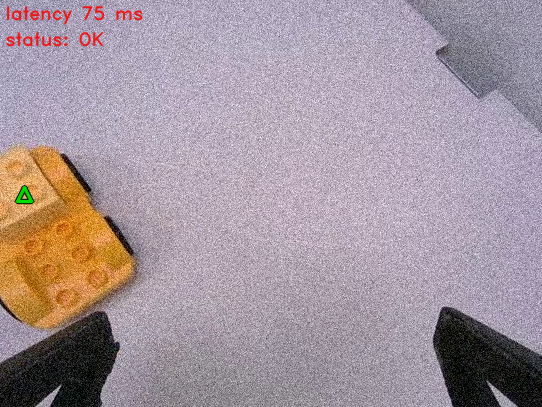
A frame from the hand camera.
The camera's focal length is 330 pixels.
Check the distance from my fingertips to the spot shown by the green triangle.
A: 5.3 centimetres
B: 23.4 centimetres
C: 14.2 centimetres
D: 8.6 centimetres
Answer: C: 14.2 centimetres
